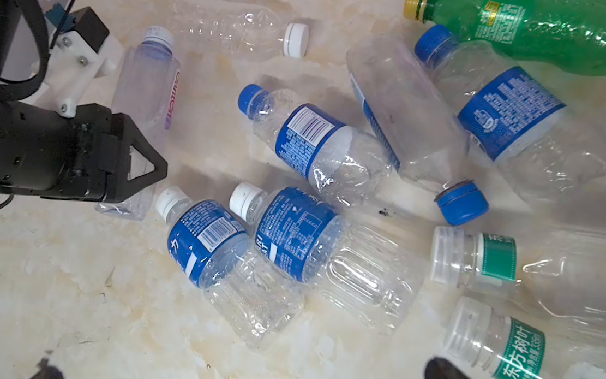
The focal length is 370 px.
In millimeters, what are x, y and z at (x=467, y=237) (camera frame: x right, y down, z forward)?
(114, 31, 288)

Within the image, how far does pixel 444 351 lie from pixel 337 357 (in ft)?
0.266

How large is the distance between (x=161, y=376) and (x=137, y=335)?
4.6 centimetres

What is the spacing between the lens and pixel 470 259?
0.280 meters

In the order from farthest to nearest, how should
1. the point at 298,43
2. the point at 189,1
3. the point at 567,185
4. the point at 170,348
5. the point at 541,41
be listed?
the point at 189,1 → the point at 298,43 → the point at 170,348 → the point at 541,41 → the point at 567,185

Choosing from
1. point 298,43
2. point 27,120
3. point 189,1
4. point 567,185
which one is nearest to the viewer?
point 27,120

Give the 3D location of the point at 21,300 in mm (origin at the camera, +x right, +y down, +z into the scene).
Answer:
(-336, 125, 394)

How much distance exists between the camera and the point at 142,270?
37.3cm

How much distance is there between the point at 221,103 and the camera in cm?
40.5

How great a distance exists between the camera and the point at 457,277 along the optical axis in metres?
0.282

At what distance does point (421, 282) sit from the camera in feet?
0.995

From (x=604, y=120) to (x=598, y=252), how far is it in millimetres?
125

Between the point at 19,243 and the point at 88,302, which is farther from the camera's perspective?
the point at 19,243

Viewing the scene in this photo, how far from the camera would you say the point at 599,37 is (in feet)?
0.972

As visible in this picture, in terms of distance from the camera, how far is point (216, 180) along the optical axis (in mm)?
382

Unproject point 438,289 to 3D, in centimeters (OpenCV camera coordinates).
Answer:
(10.4, 7.3, 32.0)

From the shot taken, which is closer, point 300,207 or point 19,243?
point 300,207

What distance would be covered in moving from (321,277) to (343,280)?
0.018 m

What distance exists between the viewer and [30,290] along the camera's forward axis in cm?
39.5

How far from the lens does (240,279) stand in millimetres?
320

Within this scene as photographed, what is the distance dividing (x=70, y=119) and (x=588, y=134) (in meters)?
0.360

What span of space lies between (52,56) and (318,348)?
0.310 metres

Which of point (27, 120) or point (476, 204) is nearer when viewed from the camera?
point (27, 120)
